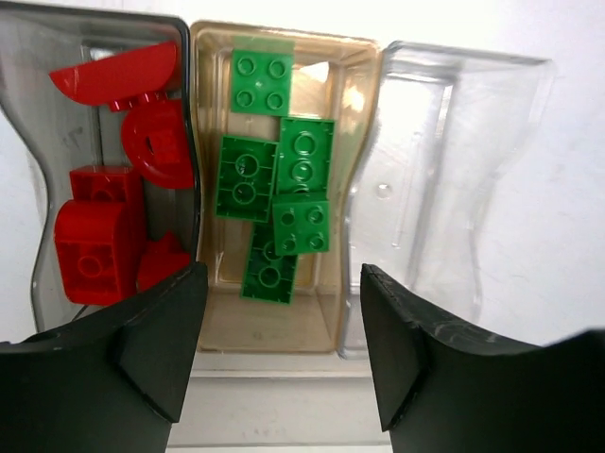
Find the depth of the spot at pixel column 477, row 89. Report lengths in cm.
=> Roughly 22.6 centimeters from the viewpoint.
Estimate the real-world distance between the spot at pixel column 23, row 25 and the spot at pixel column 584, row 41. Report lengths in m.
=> The distance is about 0.297 meters.
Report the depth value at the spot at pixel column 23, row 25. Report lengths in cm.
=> 15.3 centimeters or so.
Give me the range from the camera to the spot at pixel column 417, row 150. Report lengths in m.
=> 0.237 meters or so.
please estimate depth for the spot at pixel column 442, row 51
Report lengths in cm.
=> 21.6 centimeters from the camera.
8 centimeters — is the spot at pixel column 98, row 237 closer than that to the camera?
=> No.
